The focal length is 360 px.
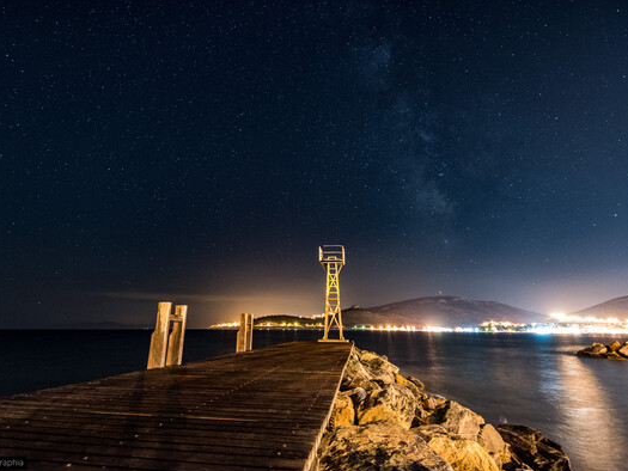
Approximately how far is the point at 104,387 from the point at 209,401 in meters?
2.33

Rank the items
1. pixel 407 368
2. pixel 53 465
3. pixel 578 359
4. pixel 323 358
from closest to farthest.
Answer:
pixel 53 465 → pixel 323 358 → pixel 407 368 → pixel 578 359

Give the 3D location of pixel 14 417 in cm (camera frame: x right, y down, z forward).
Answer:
(-351, 215, 402)

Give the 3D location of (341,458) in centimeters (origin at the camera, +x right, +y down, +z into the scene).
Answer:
(32, 271, 433)

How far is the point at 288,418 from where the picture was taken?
425cm

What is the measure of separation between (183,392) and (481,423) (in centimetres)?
955

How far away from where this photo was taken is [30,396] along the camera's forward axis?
5194mm

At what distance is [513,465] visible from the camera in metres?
8.77

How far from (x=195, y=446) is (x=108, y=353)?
74.3m

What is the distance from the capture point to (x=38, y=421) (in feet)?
12.9

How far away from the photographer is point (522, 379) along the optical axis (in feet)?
108

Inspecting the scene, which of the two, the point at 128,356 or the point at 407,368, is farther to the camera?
the point at 128,356

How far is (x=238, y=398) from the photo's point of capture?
17.8ft

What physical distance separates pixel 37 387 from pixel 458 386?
120 feet

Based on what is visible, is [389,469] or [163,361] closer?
[389,469]

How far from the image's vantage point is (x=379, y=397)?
784 cm

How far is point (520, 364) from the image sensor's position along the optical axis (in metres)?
46.2

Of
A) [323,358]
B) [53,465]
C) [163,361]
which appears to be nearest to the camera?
[53,465]

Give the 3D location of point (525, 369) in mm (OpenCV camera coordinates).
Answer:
(22735, 14688, 39840)

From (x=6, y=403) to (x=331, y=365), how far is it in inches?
294

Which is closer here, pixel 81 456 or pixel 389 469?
pixel 81 456

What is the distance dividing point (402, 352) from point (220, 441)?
65901 mm

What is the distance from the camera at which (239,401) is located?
17.2ft
